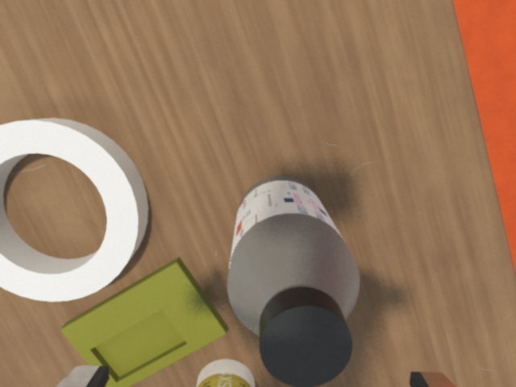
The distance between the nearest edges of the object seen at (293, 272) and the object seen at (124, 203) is 2.3 inches.
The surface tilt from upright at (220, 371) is 1°.
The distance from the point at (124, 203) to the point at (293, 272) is 5.2 inches.
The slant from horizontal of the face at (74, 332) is 0°.
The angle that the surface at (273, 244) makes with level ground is 61°.
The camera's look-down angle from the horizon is 76°.
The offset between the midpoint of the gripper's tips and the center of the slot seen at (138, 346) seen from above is 5.0 inches.
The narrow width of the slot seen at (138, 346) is 1.2 inches.
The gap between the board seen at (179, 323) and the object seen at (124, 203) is 0.5 inches.
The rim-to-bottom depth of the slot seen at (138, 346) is 0.2 inches.
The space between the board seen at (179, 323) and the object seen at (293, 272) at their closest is 1.7 inches.
